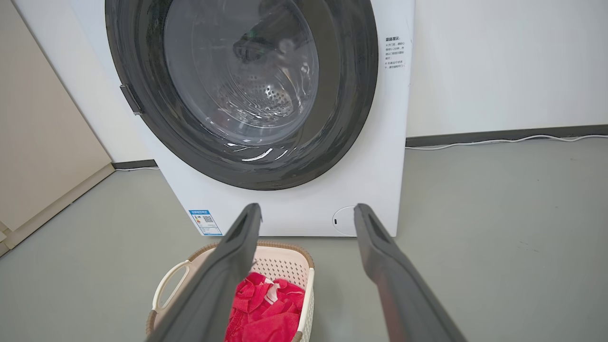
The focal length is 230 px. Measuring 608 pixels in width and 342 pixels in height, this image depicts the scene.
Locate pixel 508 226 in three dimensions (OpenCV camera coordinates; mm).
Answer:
(565, 102, 629)

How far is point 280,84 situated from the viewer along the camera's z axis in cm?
48.8

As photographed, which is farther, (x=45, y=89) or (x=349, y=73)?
(x=45, y=89)

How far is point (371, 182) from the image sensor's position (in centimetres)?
55.3

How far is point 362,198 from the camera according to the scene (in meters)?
0.584

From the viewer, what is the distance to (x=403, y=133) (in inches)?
18.63

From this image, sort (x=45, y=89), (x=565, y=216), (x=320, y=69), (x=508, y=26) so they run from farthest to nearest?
(x=45, y=89) → (x=508, y=26) → (x=565, y=216) → (x=320, y=69)

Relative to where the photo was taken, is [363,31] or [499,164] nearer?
[363,31]

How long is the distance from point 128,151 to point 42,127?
38.9cm

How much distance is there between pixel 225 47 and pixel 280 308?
1.790 ft

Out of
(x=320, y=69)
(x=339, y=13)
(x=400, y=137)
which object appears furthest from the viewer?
(x=400, y=137)

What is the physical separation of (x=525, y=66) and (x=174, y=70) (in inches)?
46.05

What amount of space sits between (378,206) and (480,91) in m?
0.744

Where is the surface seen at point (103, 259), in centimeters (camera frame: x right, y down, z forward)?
(-72.6, 25.3, 82.3)

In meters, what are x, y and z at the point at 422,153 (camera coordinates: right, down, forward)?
(0.520, -0.162, 1.023)

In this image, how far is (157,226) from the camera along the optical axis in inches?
36.57

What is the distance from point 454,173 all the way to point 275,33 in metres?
0.791

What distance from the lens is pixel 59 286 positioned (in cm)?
74.8

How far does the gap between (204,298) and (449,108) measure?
1167 mm

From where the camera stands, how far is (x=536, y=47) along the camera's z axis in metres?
0.784

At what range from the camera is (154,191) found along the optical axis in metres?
1.177

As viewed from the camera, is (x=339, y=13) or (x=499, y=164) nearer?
(x=339, y=13)

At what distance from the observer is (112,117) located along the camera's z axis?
4.129ft
